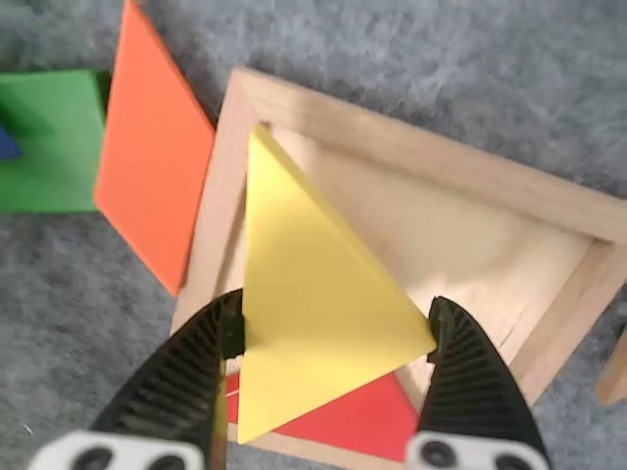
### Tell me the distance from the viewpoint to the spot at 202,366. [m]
Its depth is about 0.093 m.

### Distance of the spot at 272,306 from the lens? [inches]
The depth is 4.3 in.

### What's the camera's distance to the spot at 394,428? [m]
0.153 m or so.

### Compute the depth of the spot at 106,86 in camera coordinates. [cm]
Depth: 11.1 cm.

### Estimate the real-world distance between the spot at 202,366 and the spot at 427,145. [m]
Straight line: 0.075 m.

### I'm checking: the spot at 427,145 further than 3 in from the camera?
yes

